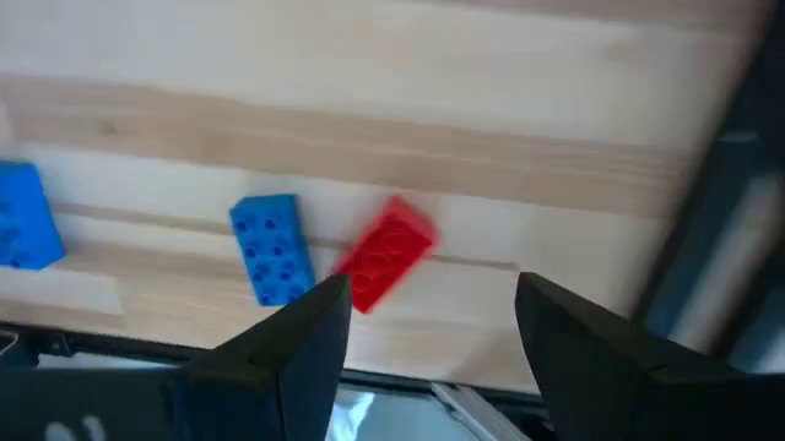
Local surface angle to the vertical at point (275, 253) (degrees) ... 78
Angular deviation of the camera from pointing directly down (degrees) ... 29
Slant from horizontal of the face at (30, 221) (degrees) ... 79
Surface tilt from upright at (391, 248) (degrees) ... 79
